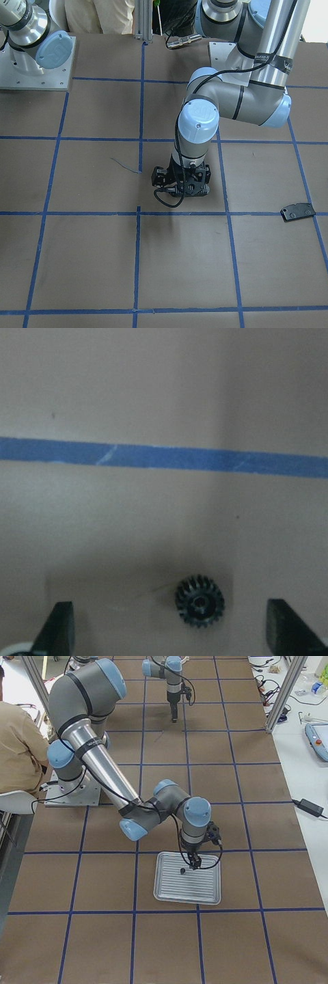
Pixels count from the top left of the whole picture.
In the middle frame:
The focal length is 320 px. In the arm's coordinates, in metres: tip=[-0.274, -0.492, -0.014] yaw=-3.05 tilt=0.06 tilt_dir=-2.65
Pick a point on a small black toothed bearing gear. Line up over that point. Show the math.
Small black toothed bearing gear: pixel (199, 602)
Going straight down, the gripper lands at: (167, 606)
Offset right in the picture: about 0.013 m
Offset up in the picture: about 0.008 m
Picture right, in the arm's axes = (cos(yaw), sin(yaw)) = (cos(-3.05), sin(-3.05)) = (-0.996, -0.091)
Picture up, in the arm's axes = (-sin(yaw), cos(yaw)) = (0.091, -0.996)
Move = offset right * picture right + offset up * picture up = 0.013 * (-0.996, -0.091) + 0.008 * (0.091, -0.996) = (-0.012, -0.009) m
New position = tip + move = (-0.274, -0.492) + (-0.012, -0.009) = (-0.286, -0.501) m
Distance to move = sqrt((-0.012)^2 + (-0.009)^2) = 0.015 m
Lined up to begin with (within 0.02 m)? 0.015 < 0.02, so yes
